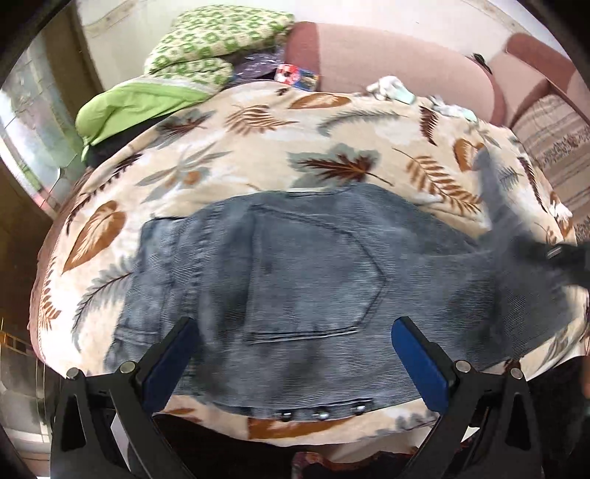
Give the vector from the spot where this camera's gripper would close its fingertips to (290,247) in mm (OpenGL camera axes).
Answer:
(-3, 39, -61)

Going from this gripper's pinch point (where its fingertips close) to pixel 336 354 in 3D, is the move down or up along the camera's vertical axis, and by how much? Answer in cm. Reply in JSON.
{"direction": "down", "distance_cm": 5.2}

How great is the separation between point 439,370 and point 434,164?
1.305ft

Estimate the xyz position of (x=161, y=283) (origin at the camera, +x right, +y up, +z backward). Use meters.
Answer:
(-0.120, -0.028, -0.179)

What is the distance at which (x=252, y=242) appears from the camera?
18.3cm

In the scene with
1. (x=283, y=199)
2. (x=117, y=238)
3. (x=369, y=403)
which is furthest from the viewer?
(x=117, y=238)

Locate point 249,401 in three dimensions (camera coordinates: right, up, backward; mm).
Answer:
(-36, -120, -153)

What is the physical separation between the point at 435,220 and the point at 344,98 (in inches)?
16.41

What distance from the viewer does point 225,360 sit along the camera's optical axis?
0.164m

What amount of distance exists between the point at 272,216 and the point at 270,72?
56.2 centimetres

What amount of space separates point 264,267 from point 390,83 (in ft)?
1.982

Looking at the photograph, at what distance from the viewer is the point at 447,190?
0.302m

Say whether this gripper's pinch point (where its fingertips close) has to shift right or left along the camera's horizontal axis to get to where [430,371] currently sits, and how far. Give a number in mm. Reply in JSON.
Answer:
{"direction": "right", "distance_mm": 51}

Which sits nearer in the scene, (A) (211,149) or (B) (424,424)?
(B) (424,424)

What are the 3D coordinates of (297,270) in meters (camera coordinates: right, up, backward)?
(0.003, -0.015, -0.189)

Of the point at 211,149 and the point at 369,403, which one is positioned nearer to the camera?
the point at 369,403

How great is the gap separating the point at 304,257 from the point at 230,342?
94 mm

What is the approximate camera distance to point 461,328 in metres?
0.166

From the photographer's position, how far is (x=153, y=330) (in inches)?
6.28

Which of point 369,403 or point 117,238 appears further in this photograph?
point 117,238

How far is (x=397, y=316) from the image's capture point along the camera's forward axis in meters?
0.189

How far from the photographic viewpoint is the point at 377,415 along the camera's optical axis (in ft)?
0.553

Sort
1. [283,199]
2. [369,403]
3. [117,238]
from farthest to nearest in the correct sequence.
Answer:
[117,238] > [283,199] > [369,403]

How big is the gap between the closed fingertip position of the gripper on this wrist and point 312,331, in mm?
62

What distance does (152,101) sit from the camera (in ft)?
1.168

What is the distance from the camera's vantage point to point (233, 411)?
156 mm

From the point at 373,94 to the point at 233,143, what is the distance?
412mm
